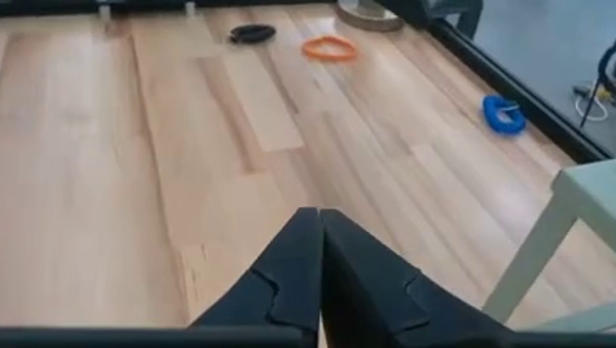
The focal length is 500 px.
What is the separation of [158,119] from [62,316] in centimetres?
21.2

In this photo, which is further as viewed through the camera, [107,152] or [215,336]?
[107,152]

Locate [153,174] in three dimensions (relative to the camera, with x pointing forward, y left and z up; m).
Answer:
(0.409, 0.129, 0.000)

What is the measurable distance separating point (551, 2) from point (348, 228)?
3.675 m

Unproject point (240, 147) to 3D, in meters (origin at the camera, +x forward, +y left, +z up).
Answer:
(0.449, 0.062, 0.024)

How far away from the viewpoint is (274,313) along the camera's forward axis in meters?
0.063

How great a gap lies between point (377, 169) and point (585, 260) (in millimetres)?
175

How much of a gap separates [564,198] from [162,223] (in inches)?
10.49

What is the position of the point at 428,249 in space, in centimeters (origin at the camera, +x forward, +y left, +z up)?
(38.8, -9.0, -5.7)

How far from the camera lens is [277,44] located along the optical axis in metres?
0.606

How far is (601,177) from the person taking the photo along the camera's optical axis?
0.226 meters

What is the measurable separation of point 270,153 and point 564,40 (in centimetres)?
285.4

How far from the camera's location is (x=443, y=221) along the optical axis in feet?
1.350

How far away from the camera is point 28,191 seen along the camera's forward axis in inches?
14.83

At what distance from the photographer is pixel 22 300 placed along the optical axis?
0.309 m

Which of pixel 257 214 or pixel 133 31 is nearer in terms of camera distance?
pixel 257 214

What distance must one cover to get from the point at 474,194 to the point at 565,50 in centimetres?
265.5

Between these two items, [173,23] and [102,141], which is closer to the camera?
[102,141]

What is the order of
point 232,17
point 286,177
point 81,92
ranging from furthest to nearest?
1. point 232,17
2. point 81,92
3. point 286,177

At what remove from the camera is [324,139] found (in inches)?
18.71

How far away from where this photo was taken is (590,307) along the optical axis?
1.203ft

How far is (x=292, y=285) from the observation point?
71 millimetres

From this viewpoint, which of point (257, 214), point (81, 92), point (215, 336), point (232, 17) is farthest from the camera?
point (232, 17)
